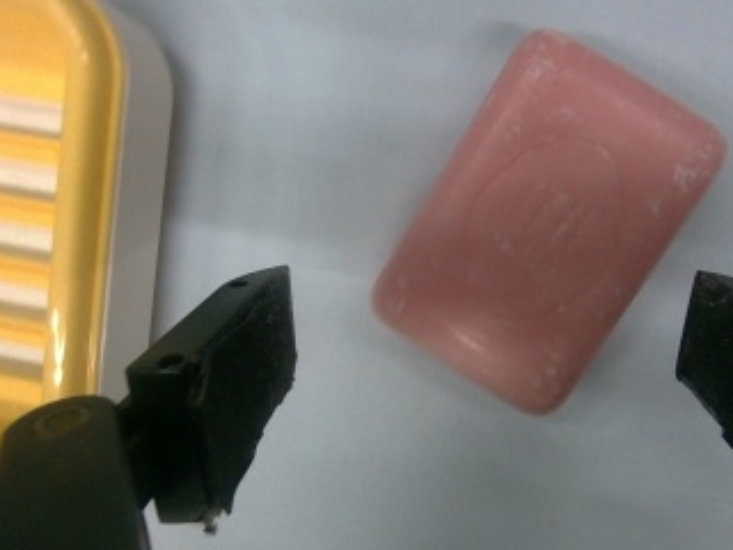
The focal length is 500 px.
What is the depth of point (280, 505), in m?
0.155
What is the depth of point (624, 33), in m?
0.131
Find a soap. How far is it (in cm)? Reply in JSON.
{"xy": [548, 218], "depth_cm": 11.0}
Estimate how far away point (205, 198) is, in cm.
14.5
